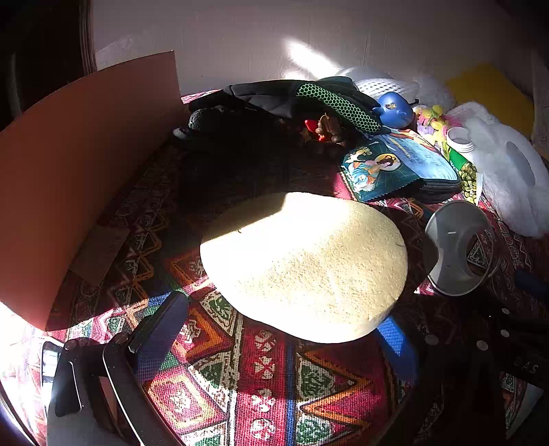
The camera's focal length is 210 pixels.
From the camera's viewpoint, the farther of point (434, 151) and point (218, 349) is point (434, 151).
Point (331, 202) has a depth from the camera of 11.9 centimetres.
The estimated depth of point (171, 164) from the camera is 20.0 centimetres.
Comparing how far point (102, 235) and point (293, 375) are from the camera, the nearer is point (293, 375).
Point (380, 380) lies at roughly 7.8 centimetres from the camera.
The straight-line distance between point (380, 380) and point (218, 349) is 8.5 centimetres.
